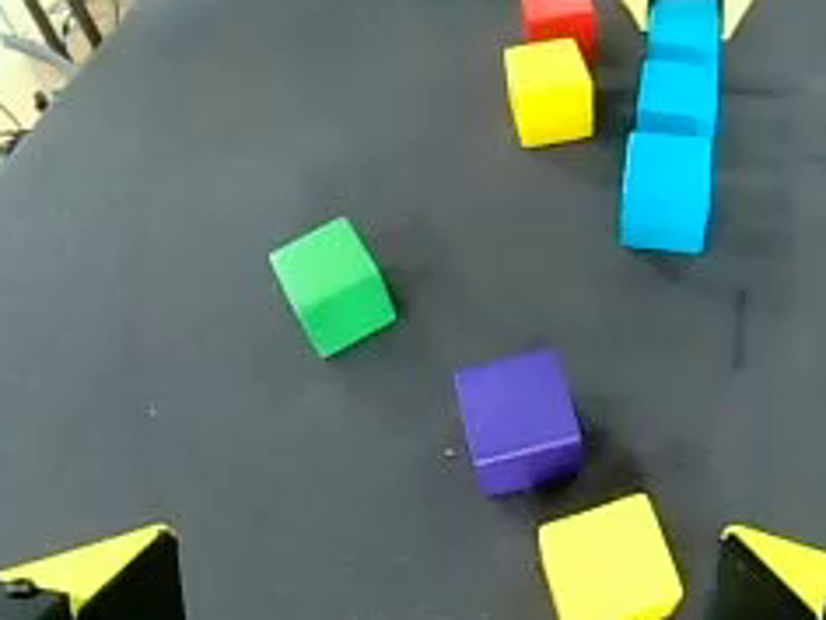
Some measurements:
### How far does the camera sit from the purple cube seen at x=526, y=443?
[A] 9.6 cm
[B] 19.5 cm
[B]

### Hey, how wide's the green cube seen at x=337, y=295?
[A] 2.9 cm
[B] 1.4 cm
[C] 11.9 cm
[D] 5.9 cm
[A]

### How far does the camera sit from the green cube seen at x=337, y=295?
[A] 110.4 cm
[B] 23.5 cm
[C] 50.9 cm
[B]

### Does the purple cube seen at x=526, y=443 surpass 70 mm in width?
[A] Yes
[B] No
[B]

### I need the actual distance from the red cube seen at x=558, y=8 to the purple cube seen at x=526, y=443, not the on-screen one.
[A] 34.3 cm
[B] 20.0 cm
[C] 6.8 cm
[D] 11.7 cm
[B]

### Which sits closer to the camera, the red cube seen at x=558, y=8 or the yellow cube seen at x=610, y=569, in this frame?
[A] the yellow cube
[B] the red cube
[A]

